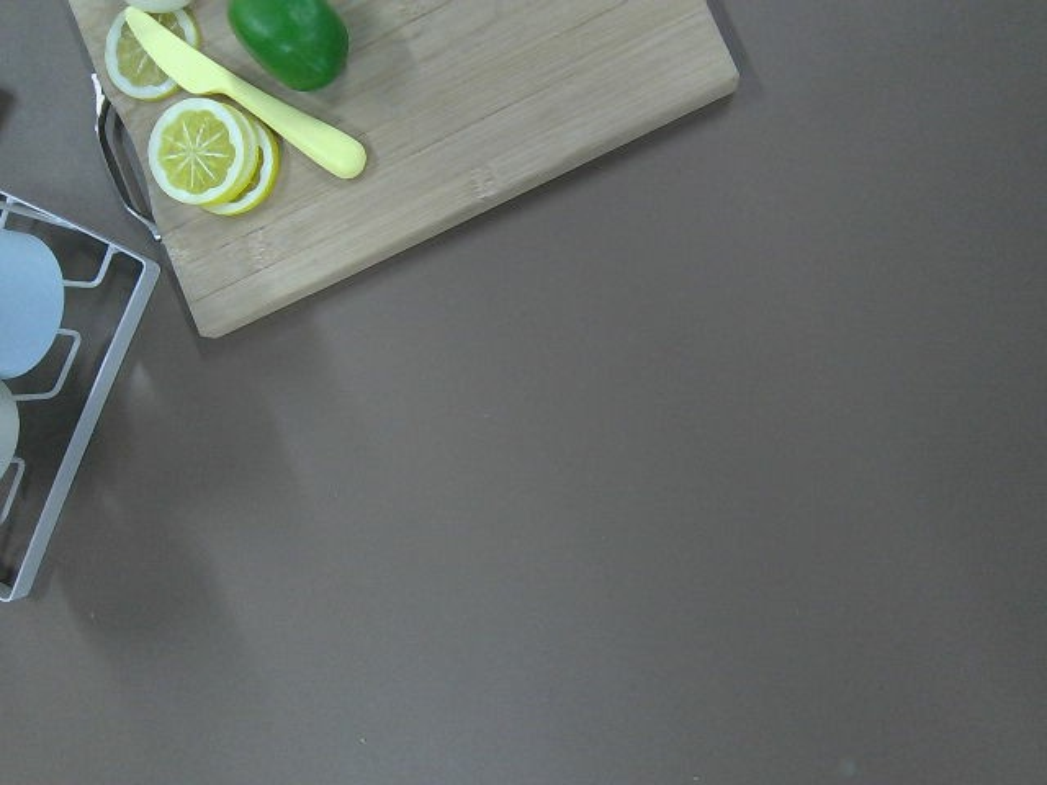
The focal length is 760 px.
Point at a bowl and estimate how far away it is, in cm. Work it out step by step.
Position in the image: (30, 273)
Opposite edges: (31, 236), (31, 367)
Apparent span = 367 − 236 = 131 px
Actual span ≈ 6.5 cm
Distance = focal length × actual span / apparent span = 760 × 6.5 / 131 = 37.7 cm
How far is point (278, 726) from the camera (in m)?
0.447
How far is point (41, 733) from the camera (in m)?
0.471
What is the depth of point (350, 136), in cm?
41.8
